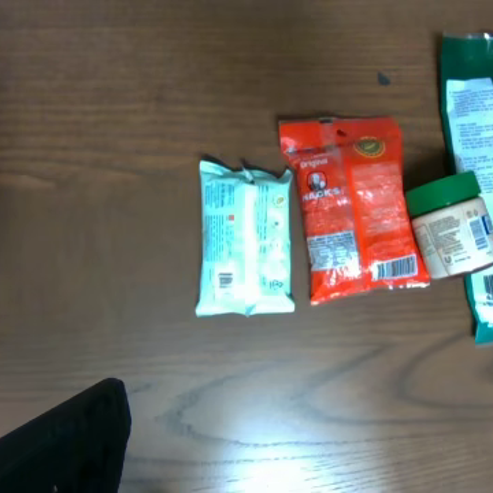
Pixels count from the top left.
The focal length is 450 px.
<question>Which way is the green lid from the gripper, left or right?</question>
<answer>With the gripper as reference, the green lid sits to the right.</answer>
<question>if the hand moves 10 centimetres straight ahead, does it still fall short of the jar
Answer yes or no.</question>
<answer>yes</answer>
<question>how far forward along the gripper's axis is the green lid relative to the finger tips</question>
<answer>The approach-axis offset between the TCP and the green lid is 28.7 centimetres.</answer>
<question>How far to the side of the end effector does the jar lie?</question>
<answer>To be in line with the jar, the fingertips should slide 11.8 centimetres to the right.</answer>
